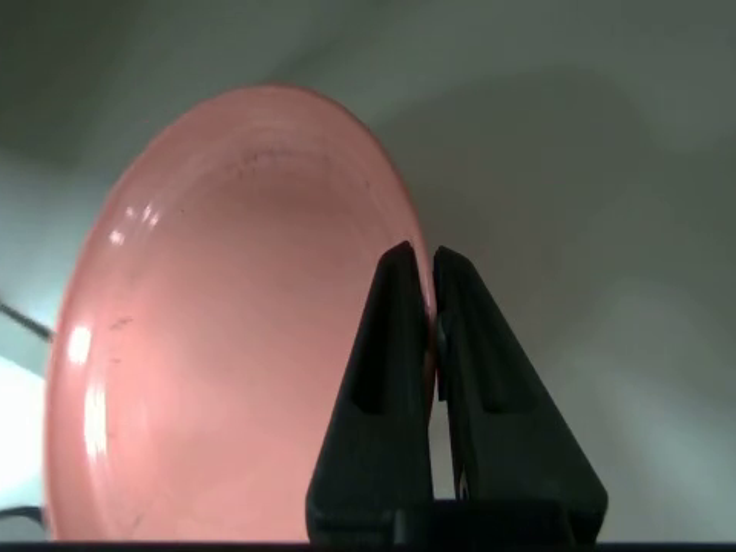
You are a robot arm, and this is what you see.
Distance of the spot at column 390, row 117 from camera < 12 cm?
No
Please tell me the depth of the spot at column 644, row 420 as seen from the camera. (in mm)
166 mm
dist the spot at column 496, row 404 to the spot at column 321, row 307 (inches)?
2.9 in
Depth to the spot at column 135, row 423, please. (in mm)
172 mm
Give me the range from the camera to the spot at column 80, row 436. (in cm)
17.7 cm
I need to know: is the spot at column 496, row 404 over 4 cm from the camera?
Yes
